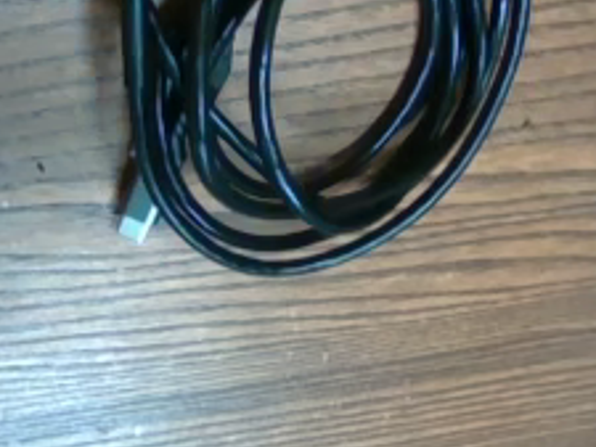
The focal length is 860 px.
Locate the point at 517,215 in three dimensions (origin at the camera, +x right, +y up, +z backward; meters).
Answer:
(0.071, 0.002, -0.291)

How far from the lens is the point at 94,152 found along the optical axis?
226 mm

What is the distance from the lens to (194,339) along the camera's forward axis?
0.261 meters

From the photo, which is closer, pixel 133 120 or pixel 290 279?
pixel 133 120

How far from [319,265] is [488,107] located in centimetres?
6.3

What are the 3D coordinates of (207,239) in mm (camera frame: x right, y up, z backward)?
(-25, -4, -231)

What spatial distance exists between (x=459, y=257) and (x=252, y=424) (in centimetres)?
8.7

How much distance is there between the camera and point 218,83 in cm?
22.5

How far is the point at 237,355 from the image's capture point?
27.0 centimetres

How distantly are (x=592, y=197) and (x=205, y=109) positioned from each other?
0.486 ft

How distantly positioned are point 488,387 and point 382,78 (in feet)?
0.420

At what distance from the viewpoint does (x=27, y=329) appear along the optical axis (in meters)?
0.238

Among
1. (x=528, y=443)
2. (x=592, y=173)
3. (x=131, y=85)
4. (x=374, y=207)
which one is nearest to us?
(x=131, y=85)

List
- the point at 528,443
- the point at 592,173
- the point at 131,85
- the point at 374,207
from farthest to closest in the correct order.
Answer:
the point at 528,443 → the point at 592,173 → the point at 374,207 → the point at 131,85

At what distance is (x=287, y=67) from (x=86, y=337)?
0.096 meters

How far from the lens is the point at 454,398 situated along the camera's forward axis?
313mm

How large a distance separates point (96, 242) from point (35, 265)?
0.059 ft

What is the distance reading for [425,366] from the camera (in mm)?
301

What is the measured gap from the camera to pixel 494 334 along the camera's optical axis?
308 millimetres

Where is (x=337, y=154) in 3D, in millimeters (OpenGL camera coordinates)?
(11, 20, -256)

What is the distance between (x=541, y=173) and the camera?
0.944 feet

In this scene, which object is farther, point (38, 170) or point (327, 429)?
point (327, 429)

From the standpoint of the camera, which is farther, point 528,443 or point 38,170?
point 528,443
